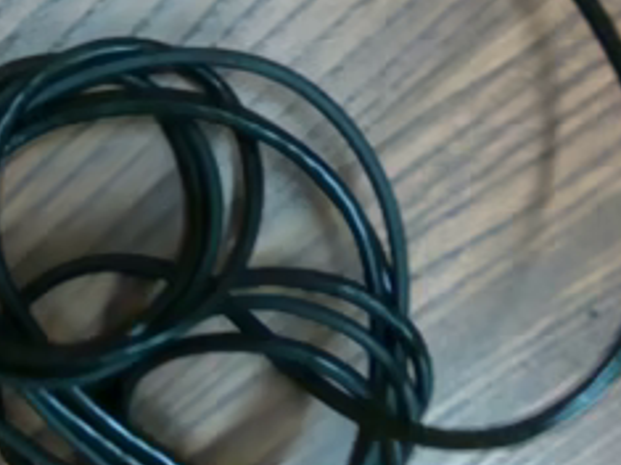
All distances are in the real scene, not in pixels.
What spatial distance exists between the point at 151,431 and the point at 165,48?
0.10 meters

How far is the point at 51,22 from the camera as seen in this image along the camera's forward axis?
0.673ft

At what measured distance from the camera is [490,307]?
23.9 centimetres

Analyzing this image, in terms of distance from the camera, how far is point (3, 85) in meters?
0.19

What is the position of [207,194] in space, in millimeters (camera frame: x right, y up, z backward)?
(-25, 9, -206)

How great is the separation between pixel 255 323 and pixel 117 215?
1.76 inches

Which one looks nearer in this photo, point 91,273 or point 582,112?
point 91,273

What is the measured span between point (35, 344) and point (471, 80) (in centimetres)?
13.0

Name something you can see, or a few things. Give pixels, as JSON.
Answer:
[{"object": "cables", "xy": [162, 315]}]

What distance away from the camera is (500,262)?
0.24m

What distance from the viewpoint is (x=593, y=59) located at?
0.24 metres

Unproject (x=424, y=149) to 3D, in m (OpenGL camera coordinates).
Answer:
(0.029, 0.022, -0.230)

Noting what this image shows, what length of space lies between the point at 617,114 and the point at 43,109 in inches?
5.95

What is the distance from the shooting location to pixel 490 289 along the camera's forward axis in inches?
9.39

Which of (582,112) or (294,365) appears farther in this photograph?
(582,112)

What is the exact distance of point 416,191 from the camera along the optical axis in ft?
0.76

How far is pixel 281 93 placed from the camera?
8.66 inches
